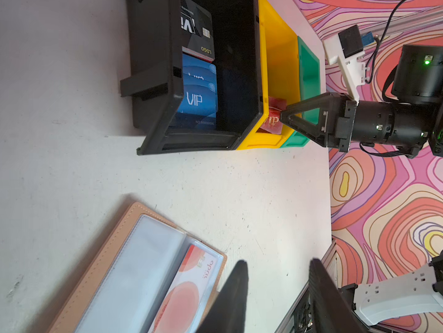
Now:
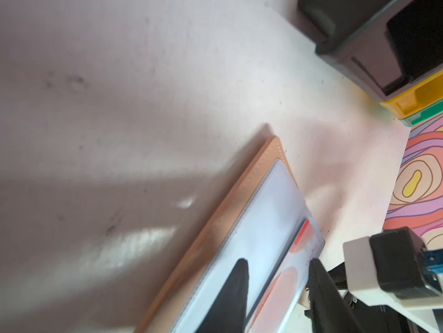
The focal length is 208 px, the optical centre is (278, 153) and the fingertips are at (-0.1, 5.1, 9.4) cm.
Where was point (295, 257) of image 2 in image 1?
[188, 274]
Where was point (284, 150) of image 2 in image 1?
[153, 205]
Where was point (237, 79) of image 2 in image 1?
[95, 180]
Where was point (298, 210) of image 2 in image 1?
[179, 240]
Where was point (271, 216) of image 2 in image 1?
[149, 251]
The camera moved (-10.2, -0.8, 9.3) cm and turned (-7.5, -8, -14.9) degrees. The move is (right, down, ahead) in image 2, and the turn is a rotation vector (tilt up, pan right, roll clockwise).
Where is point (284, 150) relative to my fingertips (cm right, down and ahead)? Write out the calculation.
Match in image 1: (153, 205)
Lens distortion: small
With the camera's turn undone = (153, 205) rotated by (7.5, 8, 14.9) degrees = (186, 147)
Shift in x = 186 - 284 = -98 px
Pixels from centre = 186 - 278 = -92 px
Depth = (focal length * move right - pixels from centre * move ahead) / shift = (208 * (-10.2) - (-92) * 9.3) / (-98) = (-2121.6 - (-855.6)) / (-98) = -1266 / (-98) = 12.9 cm
Right of the camera = (x - centre x) * depth / focal length = (284 - 278) * 12.9 / 208 = 0.4 cm
Down from the camera = (y - centre y) * depth / focal length = (150 - 153) * 12.9 / 208 = -0.2 cm
From the fingertips = (right, down, depth) - fingertips = (0.4, -0.2, 12.9) - (-0.1, 5.1, 9.4) = (0.5, -5.3, 3.5) cm
If I closed now, would that point be between the fingertips? no
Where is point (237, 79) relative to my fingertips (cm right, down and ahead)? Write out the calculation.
Match in image 1: (95, 180)
Lens distortion: small
With the camera's turn undone = (95, 180) rotated by (7.5, 8, 14.9) degrees = (143, 112)
Shift in x = 143 - 237 = -94 px
Pixels from centre = 143 - 278 = -135 px
Depth = (focal length * move right - pixels from centre * move ahead) / shift = (208 * (-10.2) - (-135) * 9.3) / (-94) = (-2121.6 - (-1255.5)) / (-94) = -866.1 / (-94) = 9.2 cm
Right of the camera ~ -1.8 cm
Down from the camera ~ -3.0 cm
From the fingertips = (right, down, depth) - fingertips = (-1.8, -3.0, 9.2) - (-0.1, 5.1, 9.4) = (-1.7, -8.1, -0.2) cm
If I closed now, would that point be between the fingertips? no
